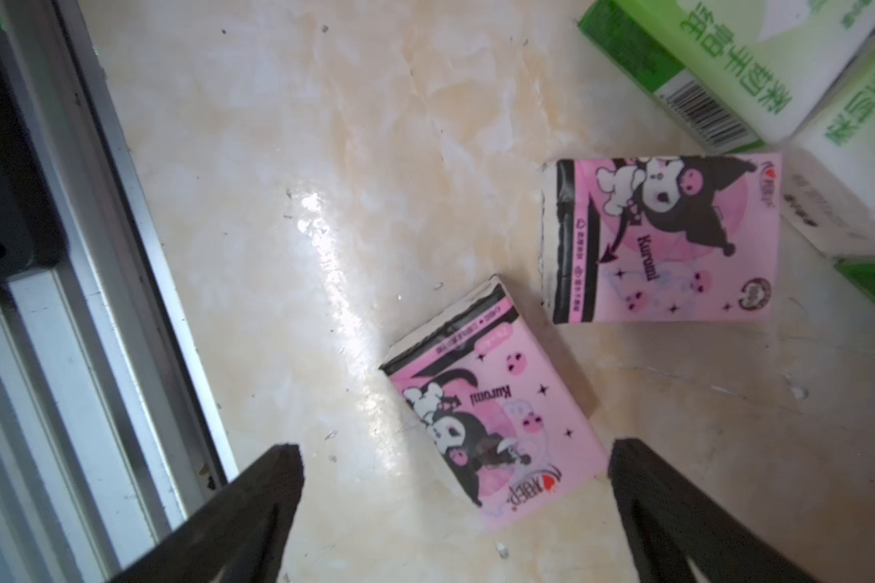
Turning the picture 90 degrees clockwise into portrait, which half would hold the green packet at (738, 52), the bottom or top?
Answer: bottom
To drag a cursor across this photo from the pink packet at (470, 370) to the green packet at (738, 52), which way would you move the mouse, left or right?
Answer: right
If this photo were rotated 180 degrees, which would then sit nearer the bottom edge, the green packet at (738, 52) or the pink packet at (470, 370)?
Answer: the green packet
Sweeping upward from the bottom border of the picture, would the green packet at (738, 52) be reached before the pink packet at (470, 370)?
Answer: no
